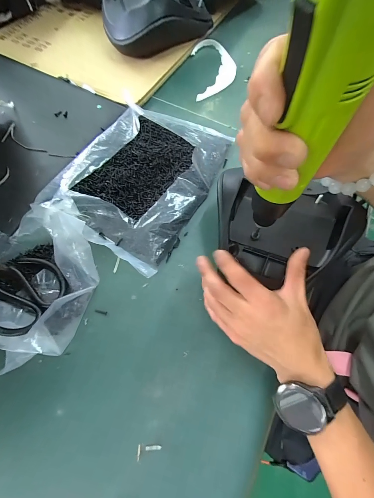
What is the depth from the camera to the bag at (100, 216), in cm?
39.5
